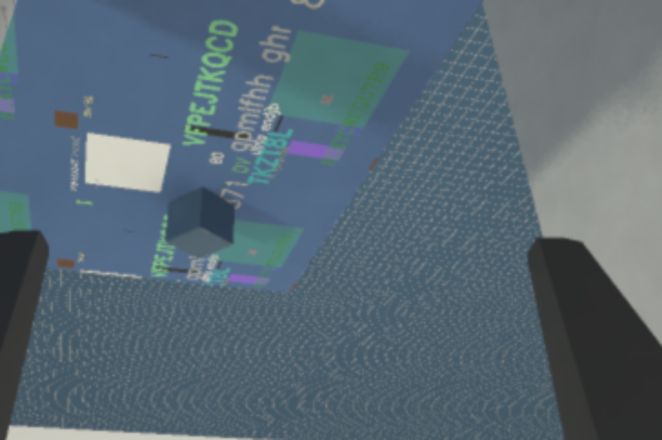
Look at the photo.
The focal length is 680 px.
lateral gap from the gripper to the cube ... Left by 5.5 centimetres
the point at (326,51) lateral displacement from the gripper axis ... Right by 1.9 centimetres
remaining end effector advance to the cube ... 17.3 centimetres
